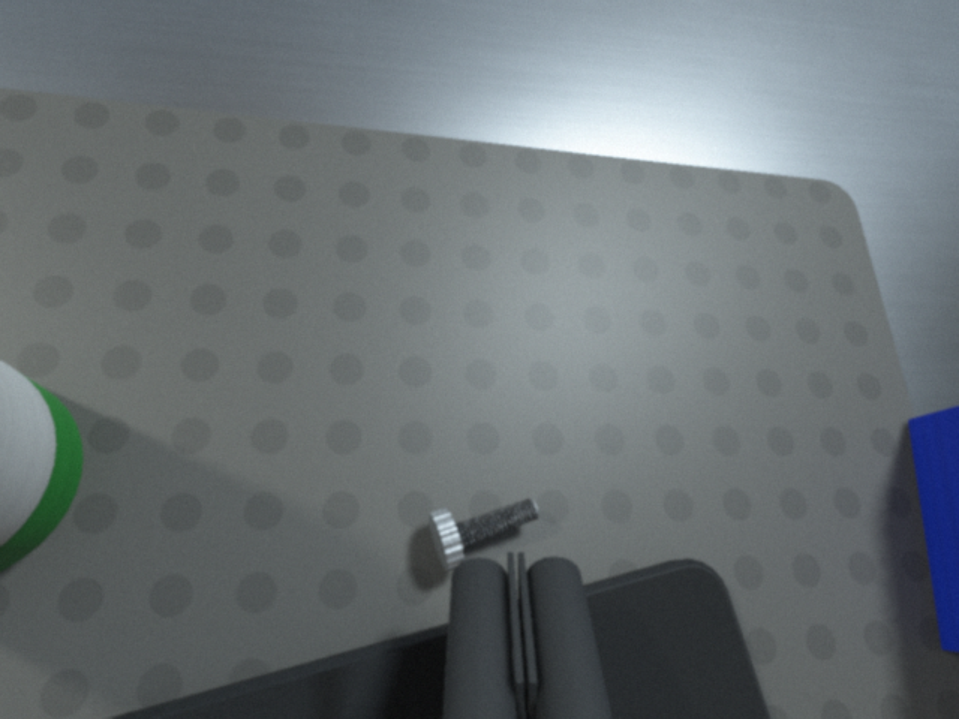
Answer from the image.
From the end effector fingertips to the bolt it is 2.3 cm.
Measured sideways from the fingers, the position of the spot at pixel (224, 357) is 7.4 cm to the left.
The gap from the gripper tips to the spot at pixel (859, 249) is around 17.9 cm.
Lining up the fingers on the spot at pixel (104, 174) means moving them 11.1 cm to the left and 7.3 cm up.
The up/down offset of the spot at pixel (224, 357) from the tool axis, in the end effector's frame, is 3.1 cm up.
